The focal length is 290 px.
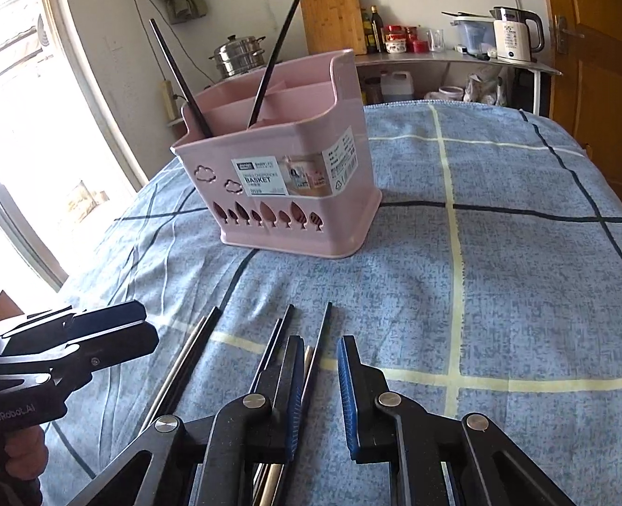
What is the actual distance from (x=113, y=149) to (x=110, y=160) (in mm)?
68

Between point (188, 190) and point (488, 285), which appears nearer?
point (488, 285)

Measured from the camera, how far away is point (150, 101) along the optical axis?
1.150m

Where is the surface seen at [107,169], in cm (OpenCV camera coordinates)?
(-109.2, -47.0, 120.7)

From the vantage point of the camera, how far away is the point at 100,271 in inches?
12.67

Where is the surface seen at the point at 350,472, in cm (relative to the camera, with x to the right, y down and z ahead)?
(1.9, 10.6, 10.9)

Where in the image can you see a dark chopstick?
[322,334]

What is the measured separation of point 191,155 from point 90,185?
13.151ft

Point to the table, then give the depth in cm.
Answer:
(529, 287), 14.7 cm

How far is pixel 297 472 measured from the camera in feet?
0.376

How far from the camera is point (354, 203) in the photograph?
0.210 m

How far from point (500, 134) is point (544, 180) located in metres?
0.126

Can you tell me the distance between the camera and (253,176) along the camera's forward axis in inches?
7.79

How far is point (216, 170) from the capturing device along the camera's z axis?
0.687 feet

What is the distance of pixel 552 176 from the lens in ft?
0.716

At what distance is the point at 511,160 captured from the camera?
0.834 feet

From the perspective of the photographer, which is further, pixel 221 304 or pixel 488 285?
pixel 221 304

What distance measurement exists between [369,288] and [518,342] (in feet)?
0.343

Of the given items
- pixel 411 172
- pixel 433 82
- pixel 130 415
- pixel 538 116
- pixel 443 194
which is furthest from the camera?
pixel 433 82
